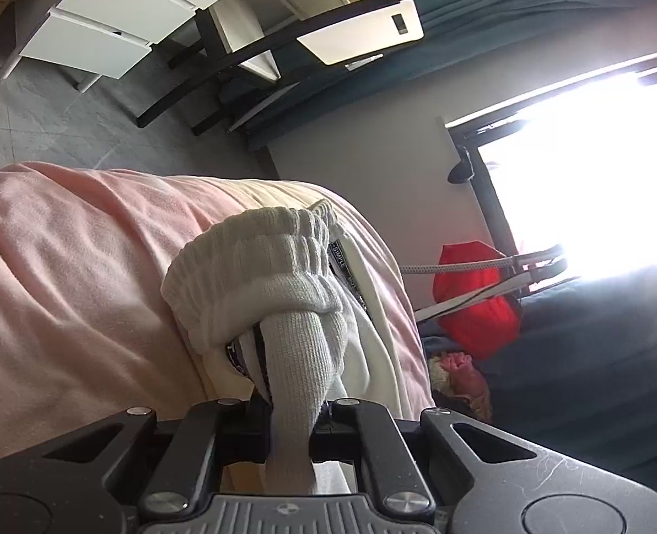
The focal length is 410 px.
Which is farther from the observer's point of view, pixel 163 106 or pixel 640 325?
pixel 640 325

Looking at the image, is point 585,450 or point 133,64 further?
point 585,450

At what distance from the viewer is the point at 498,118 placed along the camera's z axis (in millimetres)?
1701

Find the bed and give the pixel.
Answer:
[9,297]

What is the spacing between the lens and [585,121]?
5.153ft

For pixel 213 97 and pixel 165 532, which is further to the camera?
pixel 213 97

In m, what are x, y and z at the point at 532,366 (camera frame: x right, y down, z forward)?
(0.882, 0.412, 1.563)

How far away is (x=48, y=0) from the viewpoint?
0.613m

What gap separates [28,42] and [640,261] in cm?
220.8

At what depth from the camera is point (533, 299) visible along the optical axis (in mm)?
1542

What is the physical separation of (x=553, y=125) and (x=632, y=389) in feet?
4.120

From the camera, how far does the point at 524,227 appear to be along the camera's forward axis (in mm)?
1719

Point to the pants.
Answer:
(301, 286)

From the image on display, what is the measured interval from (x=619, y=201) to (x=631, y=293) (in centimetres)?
43.9

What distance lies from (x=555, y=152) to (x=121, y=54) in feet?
5.850

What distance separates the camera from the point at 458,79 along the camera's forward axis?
1.647 m

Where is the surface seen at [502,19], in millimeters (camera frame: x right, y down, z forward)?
(798, -1094, 1452)

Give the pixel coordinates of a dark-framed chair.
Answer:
(285, 49)

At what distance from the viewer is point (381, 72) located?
1665mm

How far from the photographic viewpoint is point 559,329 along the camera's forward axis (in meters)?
1.513

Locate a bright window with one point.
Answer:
[615, 176]
